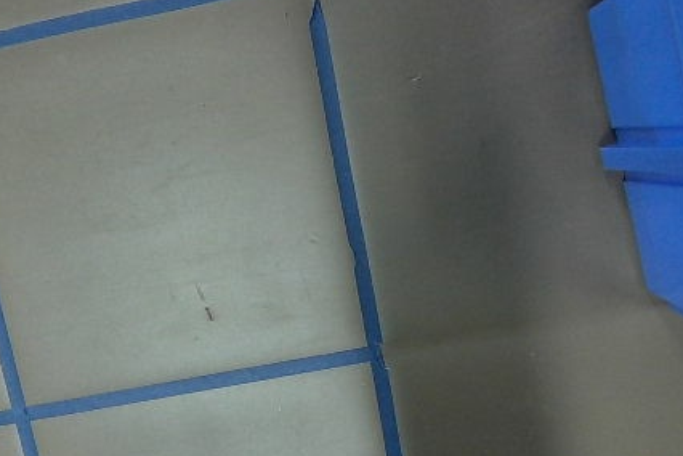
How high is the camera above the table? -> It's 460 mm up.
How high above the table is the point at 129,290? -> Its height is 0 mm.
